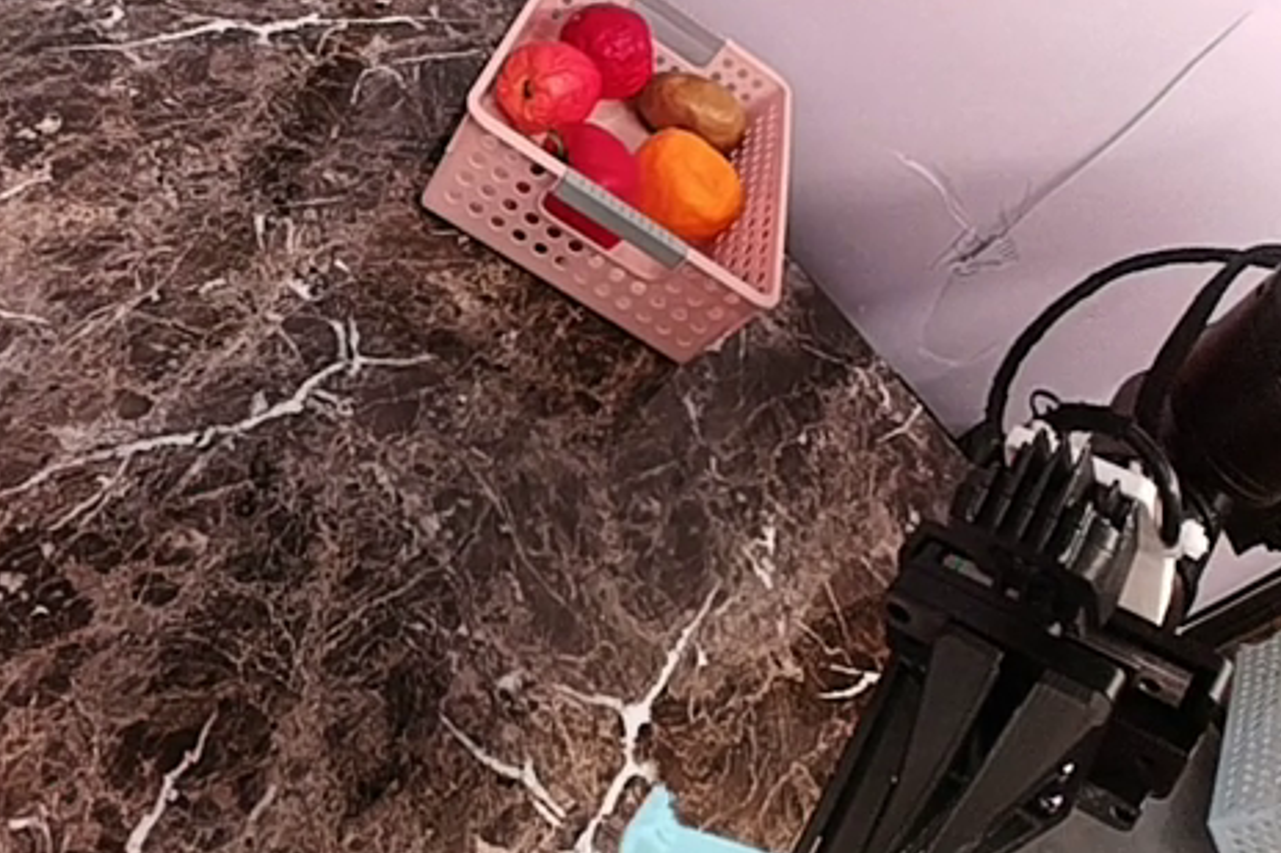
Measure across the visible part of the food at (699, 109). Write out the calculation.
Real size ~ 8.2 cm
Endpoints: (645, 91), (747, 126)
Size in the image = sqrt((747 - 645)**2 + (126 - 91)**2) = 108 px
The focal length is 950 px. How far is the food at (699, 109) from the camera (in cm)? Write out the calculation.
Distance = focal length * real size / size in the image = 950 * 8.2 / 108 = 72.1 cm
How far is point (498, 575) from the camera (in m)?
0.436
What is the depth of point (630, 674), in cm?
44.6
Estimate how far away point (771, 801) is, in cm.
45.0
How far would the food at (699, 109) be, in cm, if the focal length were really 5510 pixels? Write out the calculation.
Distance = focal length * real size / size in the image = 5510 * 8.2 / 108 = 418.4 cm
